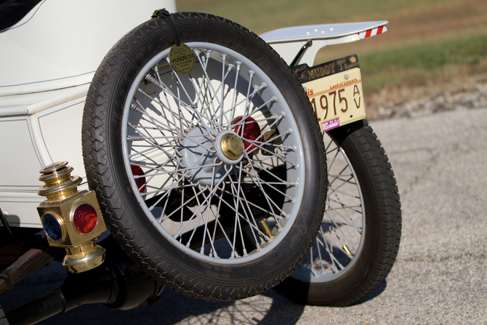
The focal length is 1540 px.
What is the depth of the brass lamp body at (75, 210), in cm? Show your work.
Edge pixels: (54, 162), (89, 270)
Actual size ≈ 25.6 cm
Size in the image = √((89 - 54)² + (270 - 162)²) = 114 px
Distance from the camera = focal length × actual size / size in the image = 1540 × 25.6 / 114 = 345.8 cm
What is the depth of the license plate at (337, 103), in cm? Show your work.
Edge pixels: (302, 86), (359, 68)
Actual size ≈ 15.4 cm
Size in the image = √((359 - 302)² + (86 - 68)²) = 60 px
Distance from the camera = focal length × actual size / size in the image = 1540 × 15.4 / 60 = 395.3 cm
